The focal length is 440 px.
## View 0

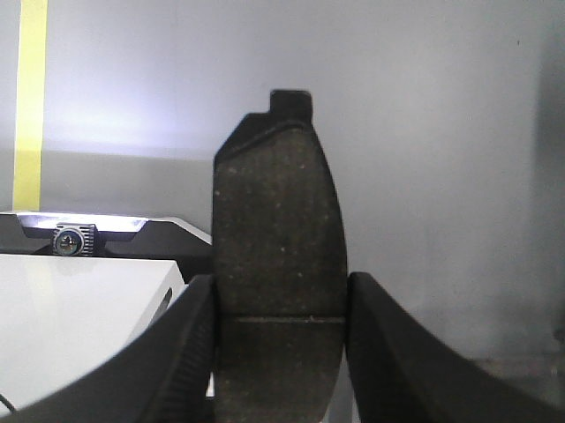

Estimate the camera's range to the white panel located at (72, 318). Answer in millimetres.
roughly 617 millimeters

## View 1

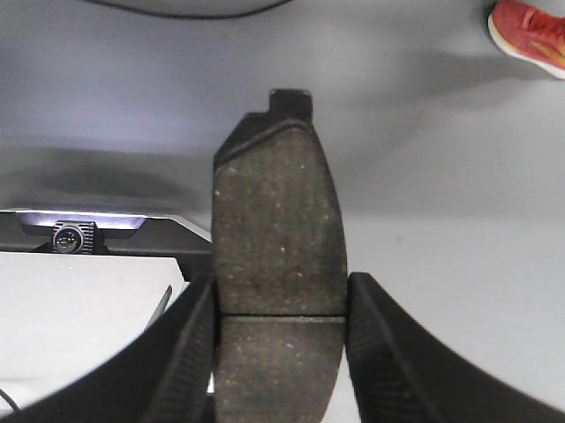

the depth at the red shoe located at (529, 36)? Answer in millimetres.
roughly 986 millimeters

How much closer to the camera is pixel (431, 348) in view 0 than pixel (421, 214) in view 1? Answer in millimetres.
983 millimeters

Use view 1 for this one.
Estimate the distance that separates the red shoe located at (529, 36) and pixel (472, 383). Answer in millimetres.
roughly 1126 millimeters

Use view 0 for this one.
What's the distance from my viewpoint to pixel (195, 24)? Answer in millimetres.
roughly 1035 millimeters

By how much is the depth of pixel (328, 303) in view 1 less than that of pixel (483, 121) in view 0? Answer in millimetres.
923 millimeters

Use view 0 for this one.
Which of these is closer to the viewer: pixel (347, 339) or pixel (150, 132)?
pixel (347, 339)

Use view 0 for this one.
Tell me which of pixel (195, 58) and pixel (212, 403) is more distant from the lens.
pixel (195, 58)

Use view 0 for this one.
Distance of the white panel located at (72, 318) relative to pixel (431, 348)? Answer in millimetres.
roughly 638 millimeters

